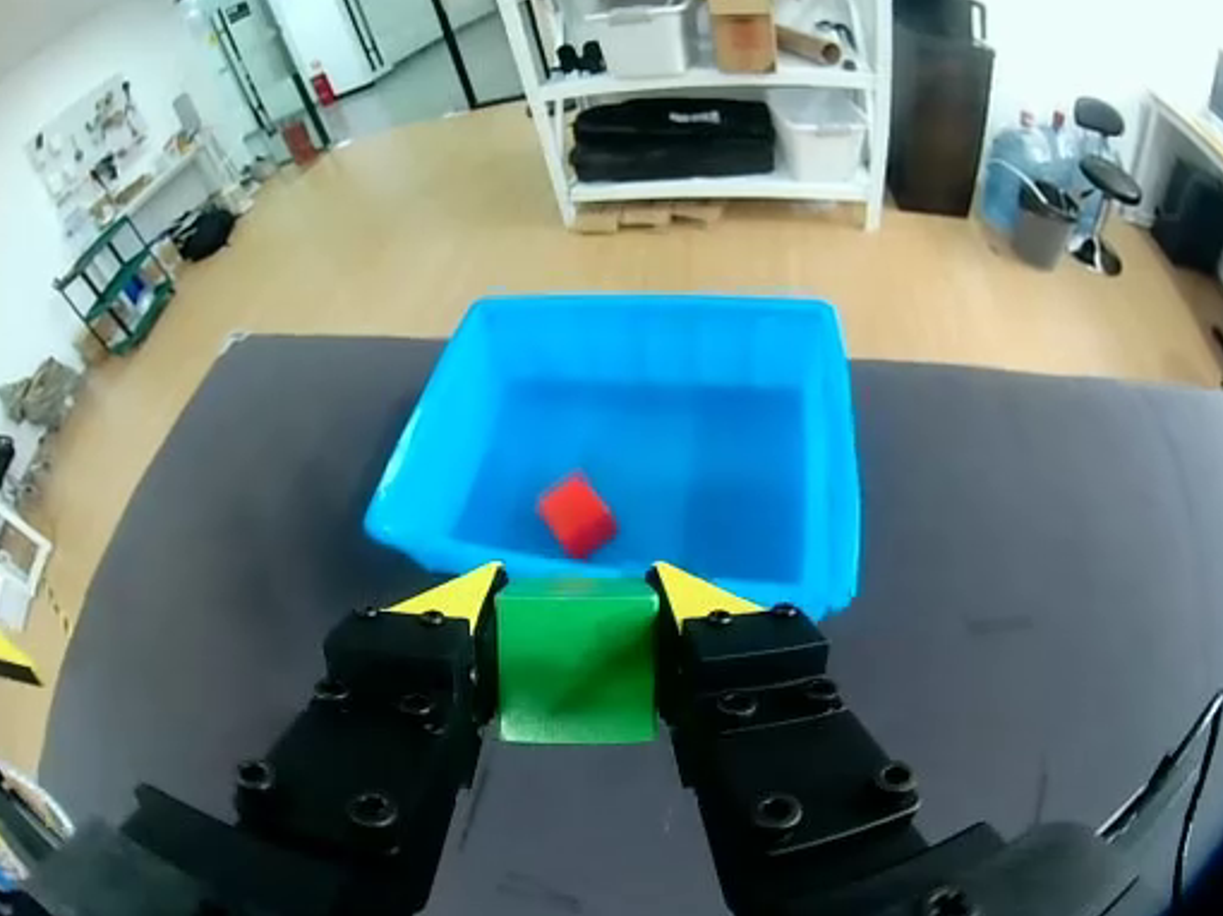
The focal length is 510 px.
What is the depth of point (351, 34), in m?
2.733
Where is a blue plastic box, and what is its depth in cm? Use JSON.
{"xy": [699, 411], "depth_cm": 31.8}
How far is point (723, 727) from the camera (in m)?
0.061
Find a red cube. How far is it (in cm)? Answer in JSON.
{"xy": [569, 507], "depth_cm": 26.0}
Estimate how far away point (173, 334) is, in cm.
219.8
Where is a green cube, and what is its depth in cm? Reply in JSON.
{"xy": [576, 639], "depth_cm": 8.8}
